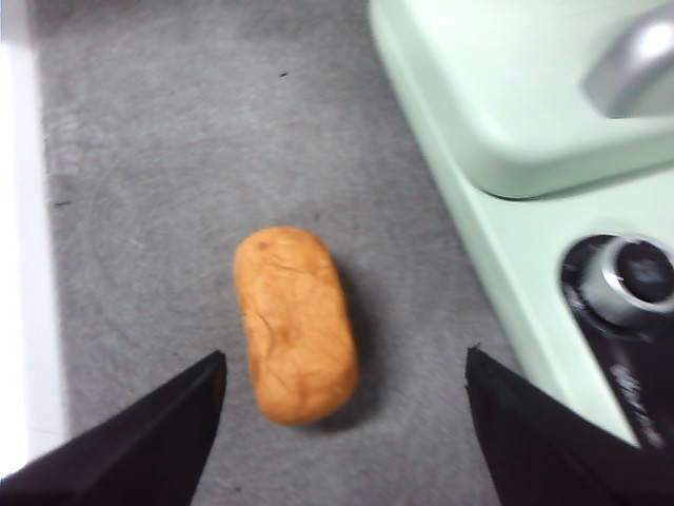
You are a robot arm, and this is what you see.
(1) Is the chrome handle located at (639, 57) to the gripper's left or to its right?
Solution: right
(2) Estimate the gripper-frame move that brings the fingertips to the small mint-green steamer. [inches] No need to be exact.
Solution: right: 3 inches; up: 2 inches; forward: 4 inches
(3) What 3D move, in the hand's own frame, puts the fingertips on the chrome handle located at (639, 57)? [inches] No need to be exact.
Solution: right: 4 inches; up: 3 inches; forward: 4 inches
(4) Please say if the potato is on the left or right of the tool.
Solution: left
